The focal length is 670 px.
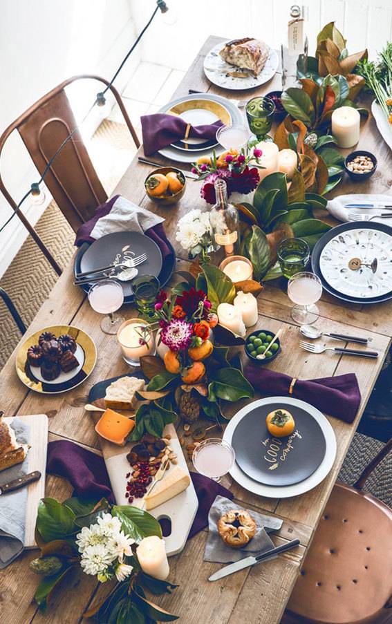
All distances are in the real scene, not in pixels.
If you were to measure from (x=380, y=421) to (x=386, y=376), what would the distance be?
17 cm

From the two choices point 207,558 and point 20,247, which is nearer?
point 207,558

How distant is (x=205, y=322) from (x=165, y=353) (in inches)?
6.5

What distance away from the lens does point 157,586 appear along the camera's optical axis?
4.83ft

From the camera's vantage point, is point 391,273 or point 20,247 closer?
point 391,273

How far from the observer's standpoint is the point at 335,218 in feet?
6.93

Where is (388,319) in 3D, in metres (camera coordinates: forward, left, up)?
(1.88, -0.54, -0.02)

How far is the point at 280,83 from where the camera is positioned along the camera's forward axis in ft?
8.31

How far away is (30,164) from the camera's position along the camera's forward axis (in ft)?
11.0

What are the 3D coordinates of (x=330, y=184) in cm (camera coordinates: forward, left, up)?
(217, -43, 41)

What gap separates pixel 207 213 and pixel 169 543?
956mm

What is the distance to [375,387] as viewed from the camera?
2.49 metres

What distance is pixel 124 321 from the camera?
1989mm

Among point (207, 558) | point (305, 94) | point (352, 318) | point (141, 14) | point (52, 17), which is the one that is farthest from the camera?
point (141, 14)

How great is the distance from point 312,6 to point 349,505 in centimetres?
244

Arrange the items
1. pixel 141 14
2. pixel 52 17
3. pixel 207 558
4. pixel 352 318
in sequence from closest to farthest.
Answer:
1. pixel 207 558
2. pixel 352 318
3. pixel 52 17
4. pixel 141 14

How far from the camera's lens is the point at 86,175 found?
259cm

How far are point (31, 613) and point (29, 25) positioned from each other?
8.42 feet

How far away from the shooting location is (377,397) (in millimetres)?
2471

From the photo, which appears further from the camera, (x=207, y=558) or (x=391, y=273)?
(x=391, y=273)

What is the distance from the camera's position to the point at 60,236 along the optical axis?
343 centimetres

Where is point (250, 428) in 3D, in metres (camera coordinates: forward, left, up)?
(1.73, -0.14, -0.30)

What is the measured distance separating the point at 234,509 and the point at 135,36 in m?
3.25
